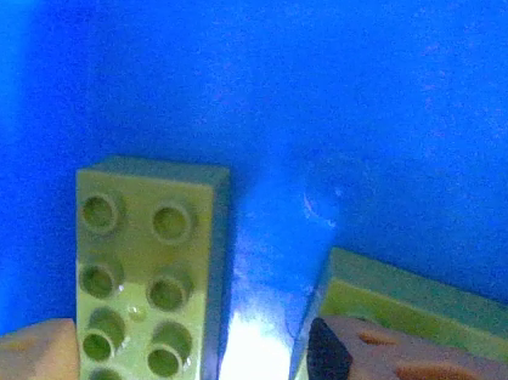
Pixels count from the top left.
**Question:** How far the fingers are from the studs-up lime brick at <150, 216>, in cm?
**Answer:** 2.6cm.

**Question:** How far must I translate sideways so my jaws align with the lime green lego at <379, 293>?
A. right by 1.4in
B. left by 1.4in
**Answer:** A

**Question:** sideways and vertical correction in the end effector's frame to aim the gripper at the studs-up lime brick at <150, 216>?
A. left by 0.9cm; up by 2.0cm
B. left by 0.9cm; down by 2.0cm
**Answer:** A

